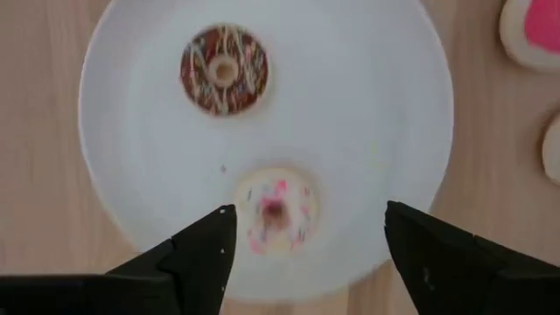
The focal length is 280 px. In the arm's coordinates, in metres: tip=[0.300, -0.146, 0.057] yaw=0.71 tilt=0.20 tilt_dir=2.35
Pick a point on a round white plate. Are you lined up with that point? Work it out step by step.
Round white plate: pixel (395, 96)
Going straight down, the gripper lands at: (301, 180)
Offset right in the picture ≈ 0.052 m
Offset up in the picture ≈ 0.046 m
Picture right, in the arm's axes = (cos(yaw), sin(yaw)) = (cos(0.71), sin(0.71)) = (0.758, 0.652)
Picture up, in the arm's axes = (-sin(yaw), cos(yaw)) = (-0.652, 0.758)
Move = offset right × picture right + offset up × picture up = 0.052 × (0.758, 0.652) + 0.046 × (-0.652, 0.758) = (0.009, 0.069) m
New position = tip + move = (0.300, -0.146) + (0.009, 0.069) = (0.309, -0.077) m
Length of the move = √(0.009² + 0.069²) = 0.070 m
Lined up (within 0.02 m)? 0.070 ≥ 0.02, so no
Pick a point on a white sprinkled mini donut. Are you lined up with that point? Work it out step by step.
White sprinkled mini donut: pixel (273, 210)
Going straight down, the gripper lands at: (301, 180)
Offset right in the picture ≈ -0.016 m
Offset up in the picture ≈ -0.018 m
Picture right, in the arm's axes = (cos(yaw), sin(yaw)) = (cos(0.71), sin(0.71)) = (0.758, 0.652)
Picture up, in the arm's axes = (-sin(yaw), cos(yaw)) = (-0.652, 0.758)
Move = offset right × picture right + offset up × picture up = -0.016 × (0.758, 0.652) + (-0.018) × (-0.652, 0.758) = (0.000, -0.024) m
New position = tip + move = (0.300, -0.146) + (0.000, -0.024) = (0.300, -0.170) m
Length of the move = √(0.000² + (-0.024)²) = 0.024 m
Lined up (within 0.02 m)? 0.024 ≥ 0.02, so no
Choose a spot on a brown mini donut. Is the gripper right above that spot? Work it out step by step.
Brown mini donut: pixel (226, 71)
Going straight down, the gripper lands at: (301, 180)
Offset right in the picture ≈ -0.039 m
Offset up in the picture ≈ 0.059 m
Picture right, in the arm's axes = (cos(yaw), sin(yaw)) = (cos(0.71), sin(0.71)) = (0.758, 0.652)
Picture up, in the arm's axes = (-sin(yaw), cos(yaw)) = (-0.652, 0.758)
Move = offset right × picture right + offset up × picture up = -0.039 × (0.758, 0.652) + 0.059 × (-0.652, 0.758) = (-0.068, 0.019) m
New position = tip + move = (0.300, -0.146) + (-0.068, 0.019) = (0.232, -0.127) m
Length of the move = √((-0.068)² + 0.019²) = 0.071 m
Lined up (within 0.02 m)? 0.071 ≥ 0.02, so no
